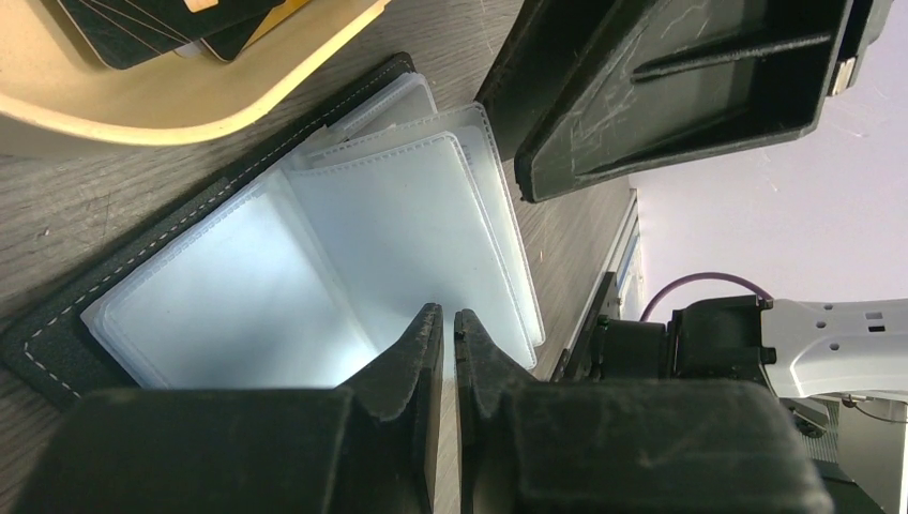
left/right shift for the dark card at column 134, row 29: Left: 6 centimetres
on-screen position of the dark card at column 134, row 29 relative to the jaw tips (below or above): Above
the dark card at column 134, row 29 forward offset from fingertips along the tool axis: 1 centimetre
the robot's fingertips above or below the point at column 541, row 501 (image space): Above
